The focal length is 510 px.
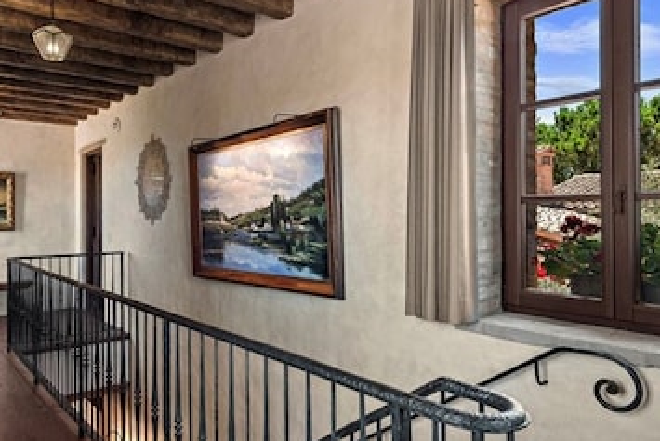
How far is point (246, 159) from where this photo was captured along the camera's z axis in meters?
3.95

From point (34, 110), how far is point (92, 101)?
3.11 ft

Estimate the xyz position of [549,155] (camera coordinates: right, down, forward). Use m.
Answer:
(0.99, -0.30, 2.45)

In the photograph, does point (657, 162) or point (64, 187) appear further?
point (64, 187)

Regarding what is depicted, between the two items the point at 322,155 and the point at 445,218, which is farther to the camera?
the point at 322,155

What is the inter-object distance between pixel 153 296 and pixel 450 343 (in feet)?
12.0

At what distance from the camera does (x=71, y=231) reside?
23.1ft

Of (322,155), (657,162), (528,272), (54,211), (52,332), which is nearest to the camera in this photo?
(657,162)

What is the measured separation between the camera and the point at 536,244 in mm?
2508

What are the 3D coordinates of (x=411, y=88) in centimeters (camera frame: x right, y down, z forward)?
(39, -65, 259)

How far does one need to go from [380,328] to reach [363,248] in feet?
1.52

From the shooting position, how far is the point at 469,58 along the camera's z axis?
240 cm

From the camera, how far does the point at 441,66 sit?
8.06 ft

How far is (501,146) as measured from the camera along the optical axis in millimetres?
2568

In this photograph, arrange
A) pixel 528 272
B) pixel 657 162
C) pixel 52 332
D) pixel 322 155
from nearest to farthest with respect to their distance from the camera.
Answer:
pixel 657 162 → pixel 528 272 → pixel 322 155 → pixel 52 332

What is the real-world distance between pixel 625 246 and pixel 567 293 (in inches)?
12.8

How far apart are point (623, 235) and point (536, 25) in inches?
41.6

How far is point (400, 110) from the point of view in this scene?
2813mm

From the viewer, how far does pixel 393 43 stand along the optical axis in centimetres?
286

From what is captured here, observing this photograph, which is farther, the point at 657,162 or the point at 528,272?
the point at 528,272

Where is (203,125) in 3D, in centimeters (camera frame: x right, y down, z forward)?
(-115, -85, 450)

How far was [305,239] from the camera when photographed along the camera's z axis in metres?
3.39

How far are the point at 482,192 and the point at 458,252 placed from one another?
1.06 ft
